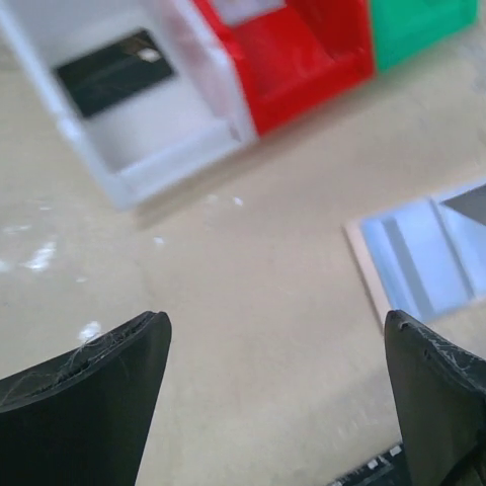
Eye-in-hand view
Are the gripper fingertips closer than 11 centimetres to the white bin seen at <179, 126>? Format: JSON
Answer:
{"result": false}
